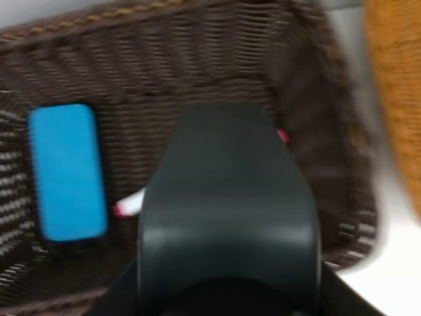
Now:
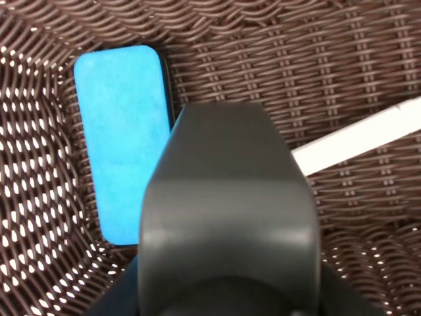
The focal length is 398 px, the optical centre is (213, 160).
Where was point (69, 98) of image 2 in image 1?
[24, 139]
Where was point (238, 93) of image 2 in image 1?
[146, 137]
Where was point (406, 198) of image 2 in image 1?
hidden
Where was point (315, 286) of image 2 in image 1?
on the gripper
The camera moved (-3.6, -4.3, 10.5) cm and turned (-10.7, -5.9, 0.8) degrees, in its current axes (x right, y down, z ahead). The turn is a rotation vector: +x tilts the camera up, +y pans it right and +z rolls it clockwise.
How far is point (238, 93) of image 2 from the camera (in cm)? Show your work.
Match in image 1: (146, 137)
Lens distortion: small
Corrected for the turn = (146, 137) rotated by (10.7, 5.9, -0.8) degrees = (186, 62)
Parallax in x = 186 - 238 = -52 px
Pixels from centre = 186 - 213 = -27 px
Depth = (focal length * move right - pixels from centre * move ahead) / parallax = (398 * (-3.6) - (-27) * 10.5) / (-52) = (-1432.8 - (-283.5)) / (-52) = -1149.3 / (-52) = 22.1 cm
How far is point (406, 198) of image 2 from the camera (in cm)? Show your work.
Match in image 1: hidden, so can't triangulate
Depth by eye ≈ 21.0 cm
